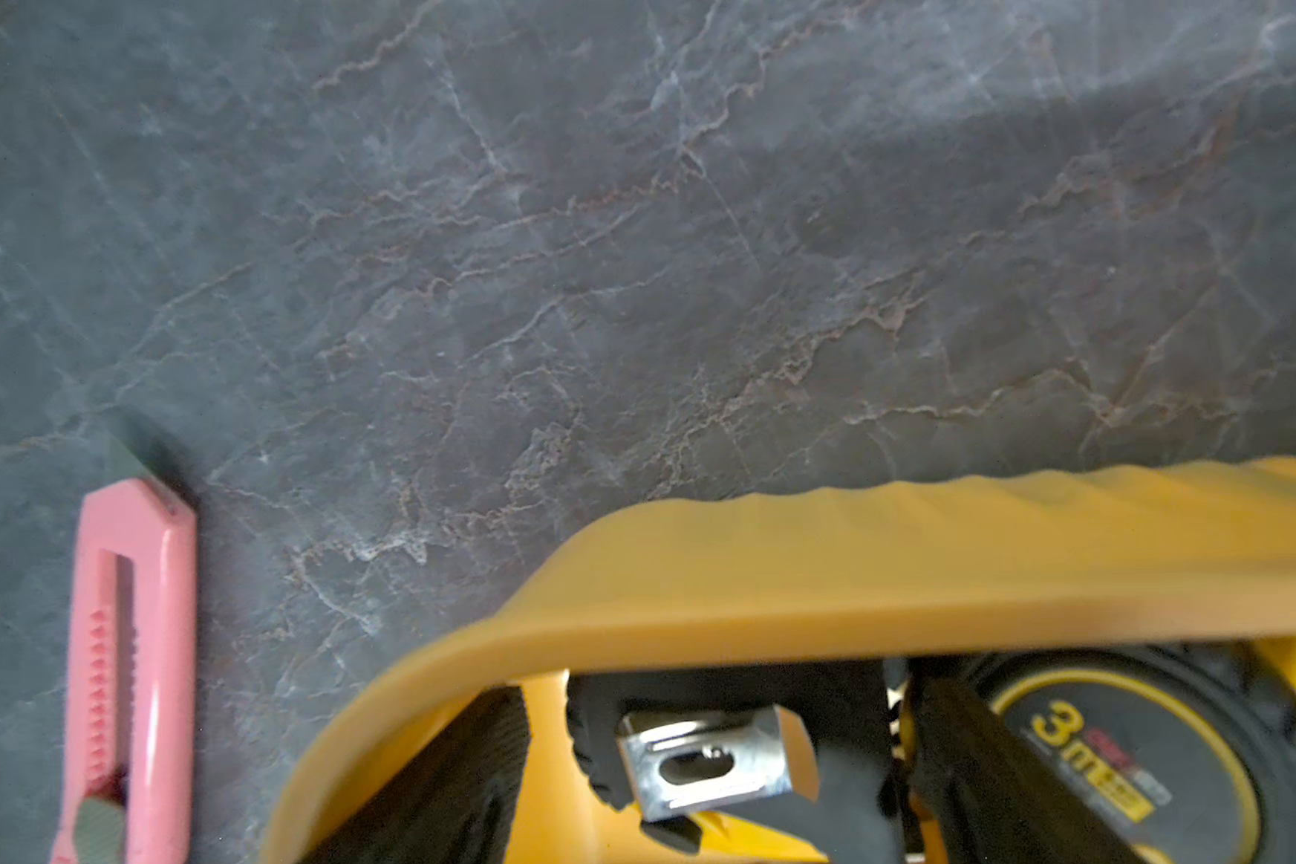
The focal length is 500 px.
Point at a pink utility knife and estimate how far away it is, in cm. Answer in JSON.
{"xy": [131, 636], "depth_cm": 12.0}
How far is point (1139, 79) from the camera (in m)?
0.095
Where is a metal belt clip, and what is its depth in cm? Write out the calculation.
Position in the image: (700, 759)
Edge pixels: (627, 768), (812, 745)
Size in the image = √((812 - 627)² + (768 - 745)²) = 186 px
Physical size ≈ 3.2 cm
Distance = focal length · physical size / size in the image = 500 · 3.2 / 186 = 8.6 cm
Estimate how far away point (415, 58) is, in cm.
9.9
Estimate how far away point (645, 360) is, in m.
0.110
